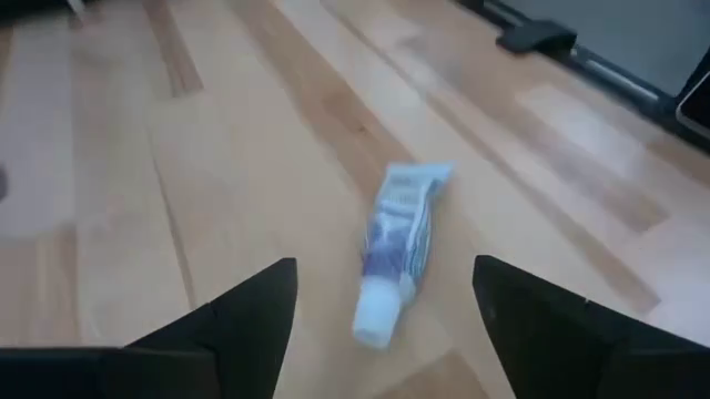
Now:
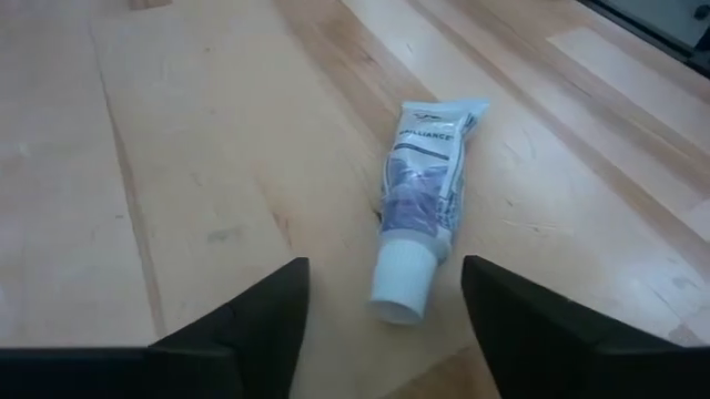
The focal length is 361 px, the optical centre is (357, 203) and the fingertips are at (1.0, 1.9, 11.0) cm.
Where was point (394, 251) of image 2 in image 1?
[369, 292]
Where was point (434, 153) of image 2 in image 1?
[402, 214]
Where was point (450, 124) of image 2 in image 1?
[416, 190]
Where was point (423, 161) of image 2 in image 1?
[394, 221]
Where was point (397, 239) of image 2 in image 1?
[372, 284]
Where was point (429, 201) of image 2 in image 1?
[397, 253]
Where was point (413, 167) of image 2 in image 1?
[386, 227]
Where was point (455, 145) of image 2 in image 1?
[419, 206]
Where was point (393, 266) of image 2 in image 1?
[368, 303]
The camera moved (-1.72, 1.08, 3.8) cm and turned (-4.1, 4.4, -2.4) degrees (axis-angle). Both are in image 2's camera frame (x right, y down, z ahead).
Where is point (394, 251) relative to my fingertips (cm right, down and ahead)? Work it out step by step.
In image 1: (369, 292)
Lens distortion: small
Corrected for the turn = (369, 292) rotated by (4.1, -4.4, 2.4) degrees = (338, 265)
Disparity in x = 338 - 394 = -56 px
Pixels from centre = 338 - 357 = -19 px
Depth = (focal length × move right - pixels from centre × move ahead) / disparity = (361 × (-1.72) - (-19) × 3.8) / (-56) = (-620.92 - (-72.2)) / (-56) = -548.72 / (-56) = 9.8 cm
Right of the camera = (x - centre x) × depth / focal length = (394 - 357) × 9.8 / 361 = 1.0 cm
Down from the camera = (y - centre y) × depth / focal length = (251 - 203) × 9.8 / 361 = 1.3 cm
Offset = (right, down, depth) - fingertips = (1.0, 1.3, 9.8) - (1.0, 1.9, 11.0) = (0.0, -0.6, -1.2) cm
If I closed now, would that point be between the fingertips? yes
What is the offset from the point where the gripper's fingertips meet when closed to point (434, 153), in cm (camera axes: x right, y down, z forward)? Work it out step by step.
In image 1: (402, 214)
Lens distortion: small
Corrected for the turn = (402, 214) rotated by (4.1, -4.4, 2.4) degrees = (374, 189)
Disparity in x = 374 - 434 = -60 px
Pixels from centre = 374 - 357 = 17 px
Depth = (focal length × move right - pixels from centre × move ahead) / disparity = (361 × (-1.72) - 17 × 3.8) / (-60) = (-620.92 - 64.6) / (-60) = -685.52 / (-60) = 11.4 cm
Right of the camera = (x - centre x) × depth / focal length = (434 - 357) × 11.4 / 361 = 2.4 cm
Down from the camera = (y - centre y) × depth / focal length = (153 - 203) × 11.4 / 361 = -1.6 cm
Offset = (right, down, depth) - fingertips = (2.4, -1.6, 11.4) - (1.0, 1.9, 11.0) = (1.4, -3.5, 0.4) cm
If I closed now, would that point be between the fingertips? no
